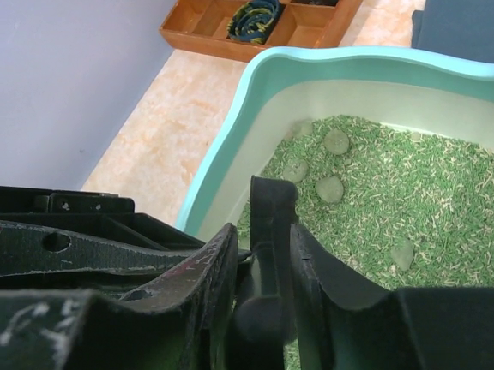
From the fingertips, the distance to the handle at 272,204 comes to 3 centimeters.
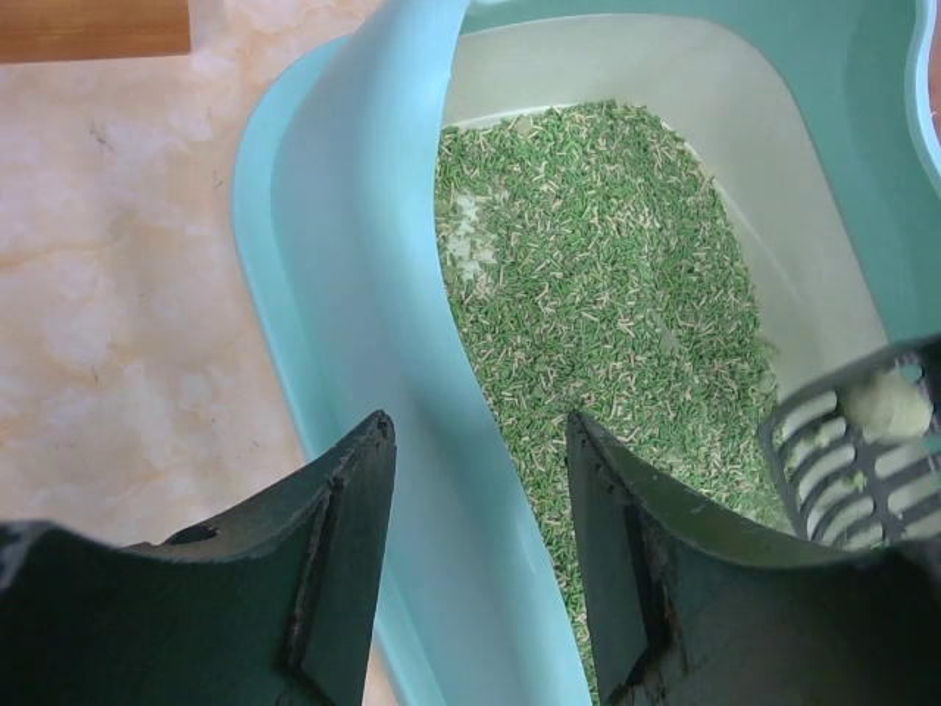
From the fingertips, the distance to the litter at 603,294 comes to 21 centimeters.
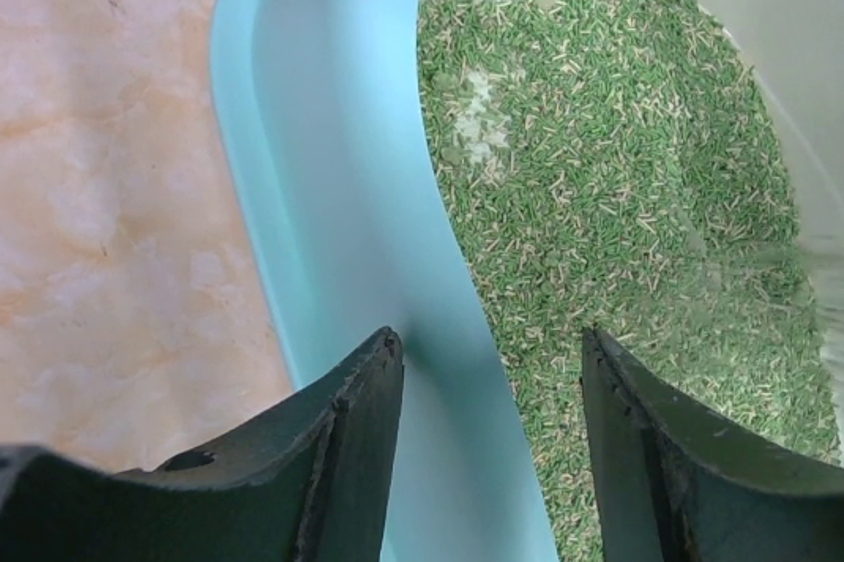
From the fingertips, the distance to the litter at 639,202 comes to 22 centimeters.
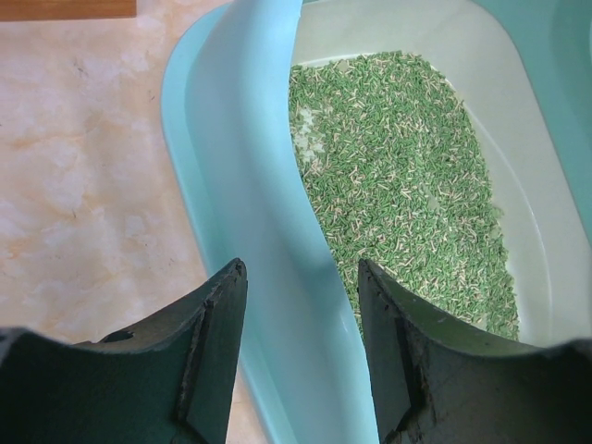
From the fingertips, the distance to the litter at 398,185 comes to 21 centimeters.
